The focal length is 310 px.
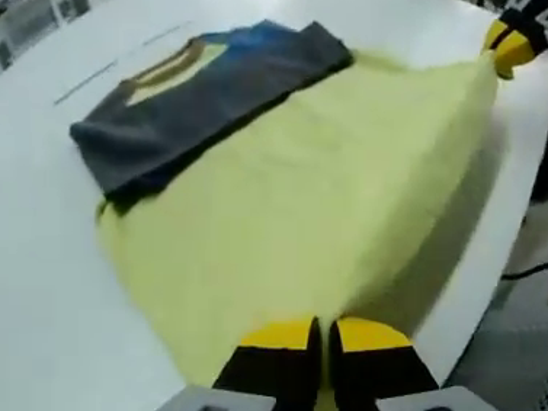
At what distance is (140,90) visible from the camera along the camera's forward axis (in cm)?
34.4

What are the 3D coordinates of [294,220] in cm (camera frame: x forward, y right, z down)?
(21.9, 1.4, 1.0)

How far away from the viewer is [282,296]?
0.19m

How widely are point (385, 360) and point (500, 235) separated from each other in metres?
0.18

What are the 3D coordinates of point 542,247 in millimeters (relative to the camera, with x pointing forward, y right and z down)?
(760, 914, 169)

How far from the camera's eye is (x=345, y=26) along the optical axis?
390 mm

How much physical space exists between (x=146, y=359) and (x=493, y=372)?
0.22 m

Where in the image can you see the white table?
[21,281]

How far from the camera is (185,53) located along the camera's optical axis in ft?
1.25

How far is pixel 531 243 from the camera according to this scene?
781mm

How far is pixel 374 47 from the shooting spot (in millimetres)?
348

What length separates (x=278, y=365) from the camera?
82 mm

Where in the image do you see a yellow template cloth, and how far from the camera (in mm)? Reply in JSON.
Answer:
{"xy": [311, 193], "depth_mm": 230}

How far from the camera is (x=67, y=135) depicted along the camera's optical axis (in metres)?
0.33

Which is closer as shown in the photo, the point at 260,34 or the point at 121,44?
the point at 260,34

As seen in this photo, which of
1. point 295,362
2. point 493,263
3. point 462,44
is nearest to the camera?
point 295,362

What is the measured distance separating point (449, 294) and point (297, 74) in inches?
10.44

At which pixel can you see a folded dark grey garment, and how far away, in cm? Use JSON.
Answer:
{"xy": [210, 99], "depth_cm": 30.8}

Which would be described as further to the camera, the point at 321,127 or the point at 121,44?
the point at 121,44

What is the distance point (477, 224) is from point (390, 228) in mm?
110
